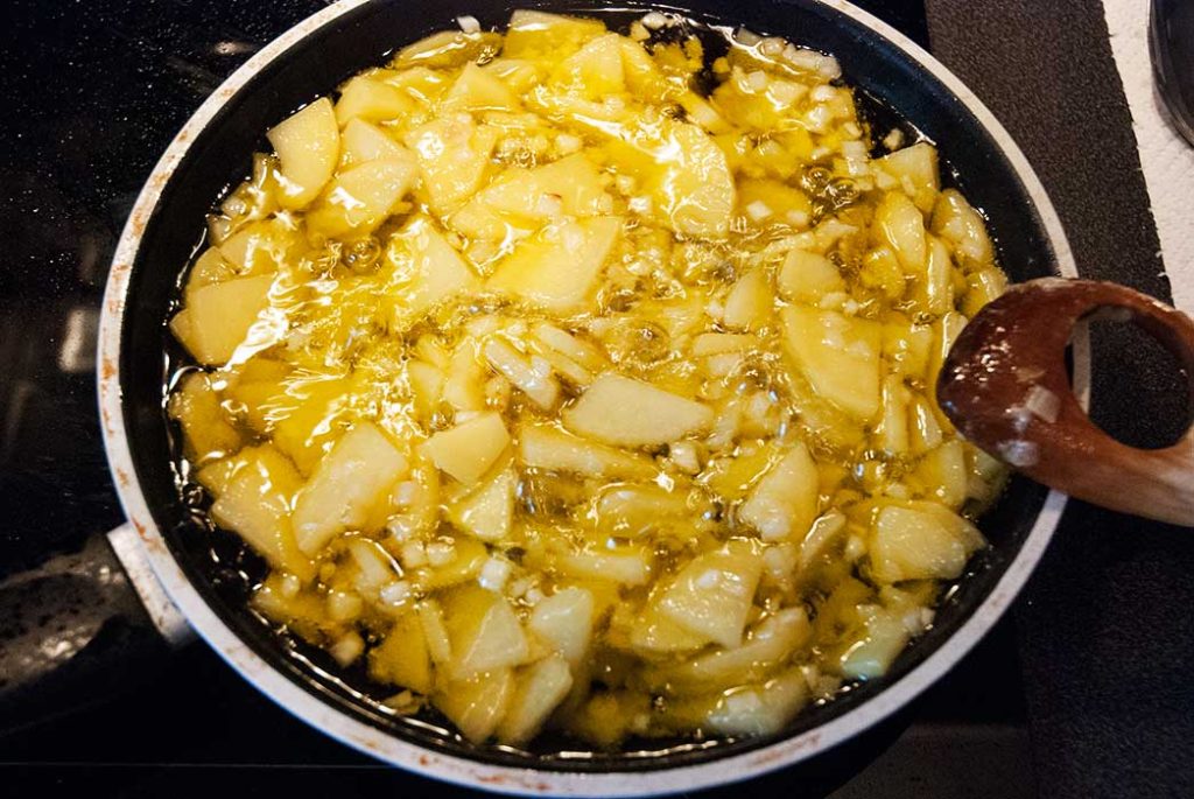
Input: Sanity check: how long is the diced potato at column 534, row 198 really?
Output: roughly 4.5 cm
Input: From this vantage point, how far off is the potato chunk at column 634, row 413?
Output: roughly 33.4 cm
Input: What's the z-distance of the diced potato at column 534, row 198 from the camera?
Output: roughly 36.2 cm
Input: length the potato chunk at column 634, row 413 please
Output: roughly 3.9 cm
